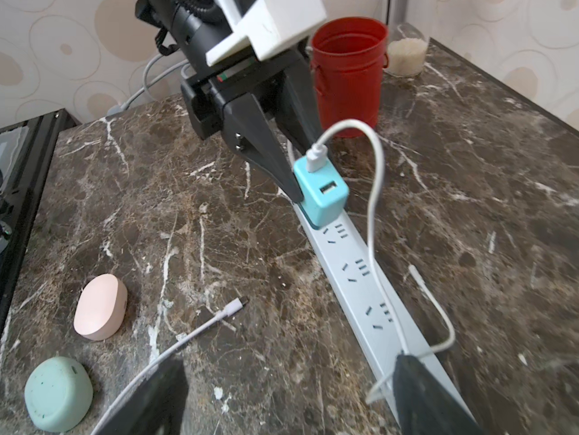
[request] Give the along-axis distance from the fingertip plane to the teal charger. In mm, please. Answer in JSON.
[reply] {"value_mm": 119}
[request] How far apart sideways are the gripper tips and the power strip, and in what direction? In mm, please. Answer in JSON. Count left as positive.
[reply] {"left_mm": -67}
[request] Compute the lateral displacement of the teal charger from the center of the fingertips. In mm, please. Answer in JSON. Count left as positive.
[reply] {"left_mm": -21}
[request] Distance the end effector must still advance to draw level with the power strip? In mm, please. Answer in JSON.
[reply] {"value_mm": 141}
